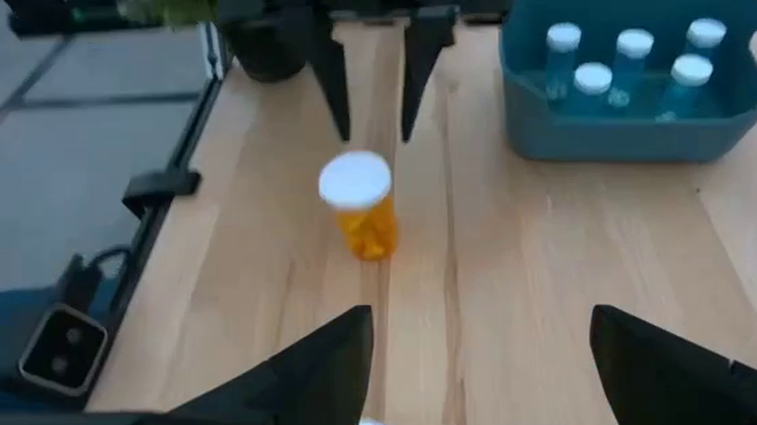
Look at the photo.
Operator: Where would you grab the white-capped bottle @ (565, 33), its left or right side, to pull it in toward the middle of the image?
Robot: left
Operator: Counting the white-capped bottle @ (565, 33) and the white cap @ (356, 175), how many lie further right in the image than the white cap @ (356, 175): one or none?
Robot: one
